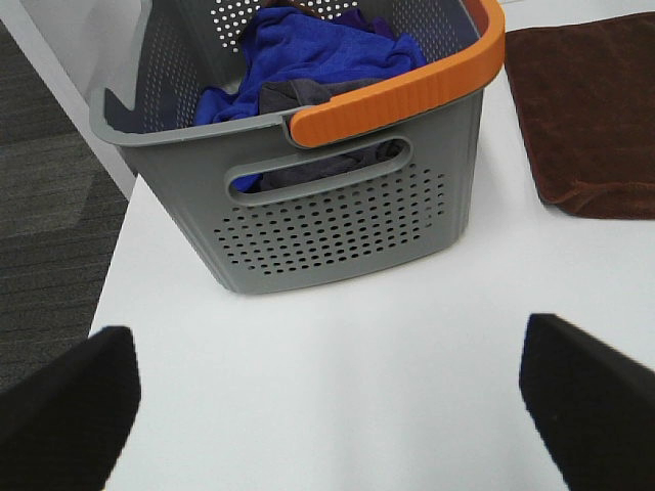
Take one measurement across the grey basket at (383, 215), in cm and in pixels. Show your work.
True size ≈ 28.9 cm
Edge pixels: (104, 89), (462, 231)
Size in pixels = √((462 - 104)² + (231 - 89)²) = 385 px
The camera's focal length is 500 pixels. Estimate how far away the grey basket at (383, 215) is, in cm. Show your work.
Distance from the camera = focal length × true size / size in pixels = 500 × 28.9 / 385 = 37.5 cm
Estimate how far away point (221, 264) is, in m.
0.40
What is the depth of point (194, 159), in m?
0.30
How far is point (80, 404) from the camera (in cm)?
9.3
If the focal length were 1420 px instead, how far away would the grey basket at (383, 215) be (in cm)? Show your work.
Distance from the camera = focal length × true size / size in pixels = 1420 × 28.9 / 385 = 106.6 cm
